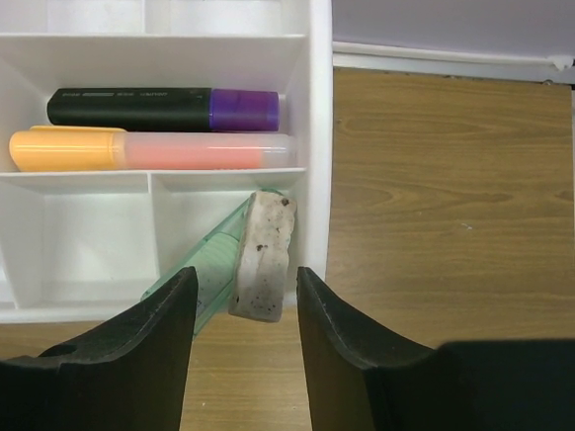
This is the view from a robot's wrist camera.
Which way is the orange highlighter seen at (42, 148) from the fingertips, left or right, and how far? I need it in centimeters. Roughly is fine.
Something like 8 cm to the left.
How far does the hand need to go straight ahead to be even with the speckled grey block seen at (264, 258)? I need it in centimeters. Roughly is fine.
1 cm or so.
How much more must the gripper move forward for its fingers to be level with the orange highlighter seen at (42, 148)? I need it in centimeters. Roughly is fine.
Something like 4 cm.
